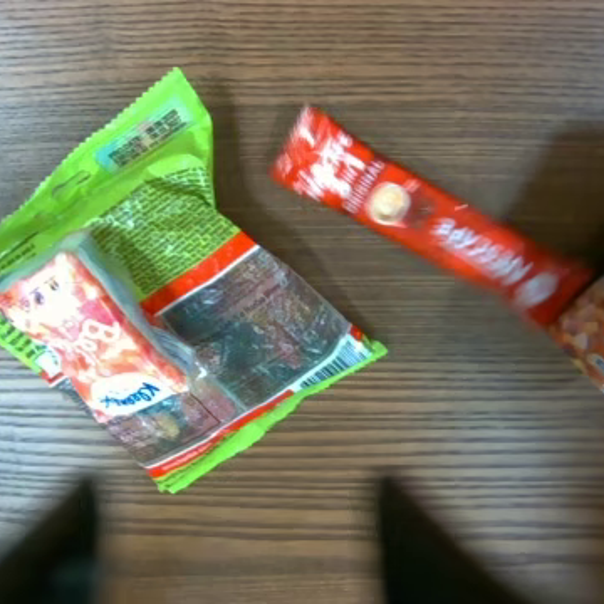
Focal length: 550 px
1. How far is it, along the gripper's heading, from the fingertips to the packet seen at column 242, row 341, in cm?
Estimated 14.2 cm.
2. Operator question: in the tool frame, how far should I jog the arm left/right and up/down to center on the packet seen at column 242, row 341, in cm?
You'd move 0.1 cm to the right and 5.1 cm down.
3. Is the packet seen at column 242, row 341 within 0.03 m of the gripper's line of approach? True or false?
False
